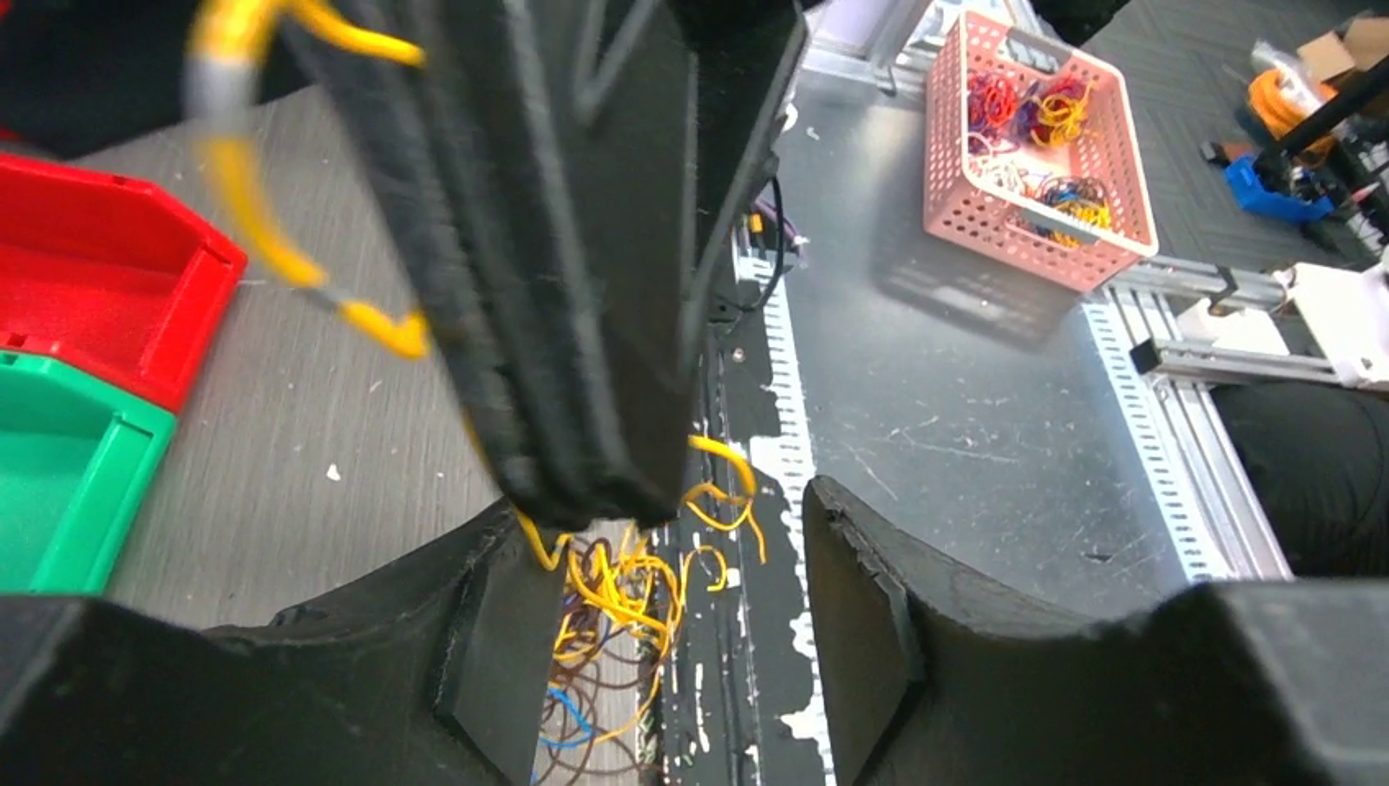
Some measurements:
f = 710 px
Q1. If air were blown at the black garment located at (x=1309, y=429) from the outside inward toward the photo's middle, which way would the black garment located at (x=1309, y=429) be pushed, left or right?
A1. left

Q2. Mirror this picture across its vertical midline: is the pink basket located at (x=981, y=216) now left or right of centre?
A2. left

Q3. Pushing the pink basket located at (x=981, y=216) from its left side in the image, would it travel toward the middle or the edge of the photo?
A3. the edge

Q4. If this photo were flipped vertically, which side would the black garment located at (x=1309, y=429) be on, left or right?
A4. right

